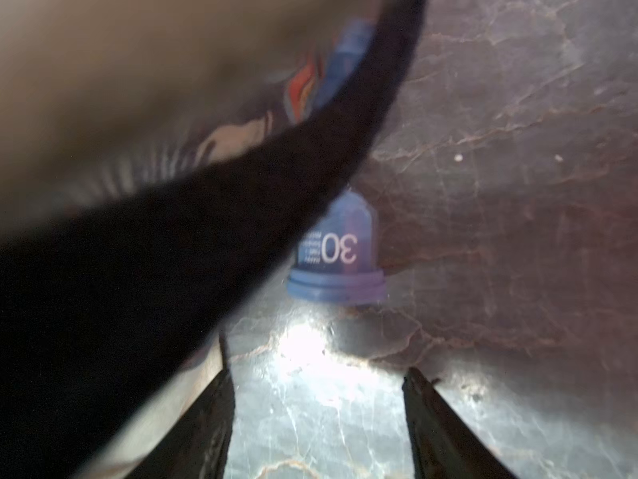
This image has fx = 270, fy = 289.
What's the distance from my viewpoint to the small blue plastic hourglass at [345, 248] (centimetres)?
Close to 10.9 centimetres.
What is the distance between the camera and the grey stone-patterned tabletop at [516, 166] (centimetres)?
Estimated at 12.0 centimetres.
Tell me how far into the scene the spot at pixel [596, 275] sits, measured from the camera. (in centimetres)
11.3 centimetres from the camera.
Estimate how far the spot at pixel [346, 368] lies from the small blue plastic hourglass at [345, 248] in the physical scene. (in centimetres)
Around 7.0 centimetres, point to point.
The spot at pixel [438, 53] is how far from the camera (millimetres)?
I'd estimate 127 millimetres.
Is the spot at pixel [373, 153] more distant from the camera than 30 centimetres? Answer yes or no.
No.
